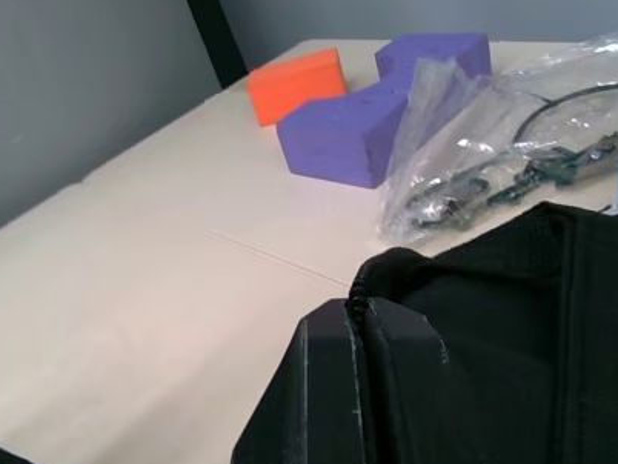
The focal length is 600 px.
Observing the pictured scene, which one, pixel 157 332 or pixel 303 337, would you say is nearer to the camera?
pixel 303 337

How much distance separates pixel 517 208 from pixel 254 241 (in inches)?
7.72

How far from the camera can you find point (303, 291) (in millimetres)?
404

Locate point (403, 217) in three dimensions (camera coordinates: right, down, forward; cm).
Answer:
(6.7, -1.0, 43.0)

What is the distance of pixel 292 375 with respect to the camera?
7.2 cm

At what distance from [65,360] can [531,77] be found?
1.491 feet

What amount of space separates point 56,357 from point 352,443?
1.340 ft

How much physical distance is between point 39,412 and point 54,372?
0.037 m

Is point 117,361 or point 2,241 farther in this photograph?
point 2,241

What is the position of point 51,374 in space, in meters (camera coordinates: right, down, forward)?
(-0.176, 0.097, 0.404)

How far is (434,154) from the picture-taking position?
0.477 m

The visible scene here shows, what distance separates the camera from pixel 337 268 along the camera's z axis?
1.359 feet

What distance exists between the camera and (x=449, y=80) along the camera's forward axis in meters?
0.492

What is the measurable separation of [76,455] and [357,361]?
0.311 metres

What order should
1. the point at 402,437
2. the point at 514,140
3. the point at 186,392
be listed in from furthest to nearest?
the point at 514,140
the point at 186,392
the point at 402,437

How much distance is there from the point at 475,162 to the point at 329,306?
40.0cm

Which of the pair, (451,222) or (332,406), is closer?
(332,406)

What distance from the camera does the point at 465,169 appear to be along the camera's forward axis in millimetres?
460

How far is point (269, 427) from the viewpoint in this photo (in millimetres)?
66

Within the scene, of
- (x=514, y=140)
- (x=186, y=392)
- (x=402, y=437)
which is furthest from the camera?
(x=514, y=140)

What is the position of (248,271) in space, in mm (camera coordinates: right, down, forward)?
(-45, 29, 444)

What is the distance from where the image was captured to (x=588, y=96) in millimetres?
497

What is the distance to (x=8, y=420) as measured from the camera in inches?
14.67
